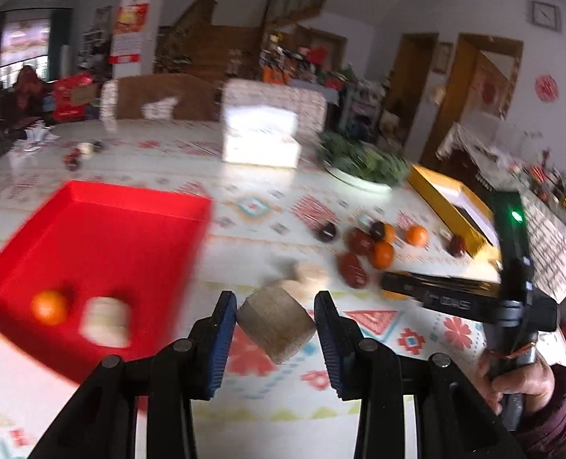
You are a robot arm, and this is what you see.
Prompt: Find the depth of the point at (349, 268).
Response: Close to 254 mm.

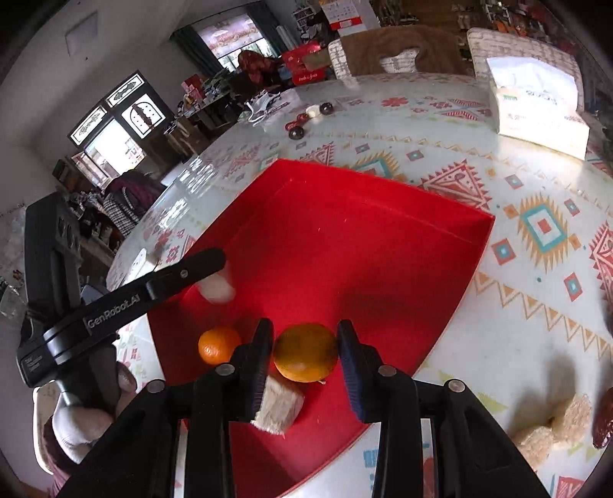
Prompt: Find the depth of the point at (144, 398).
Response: Close to 55 mm.

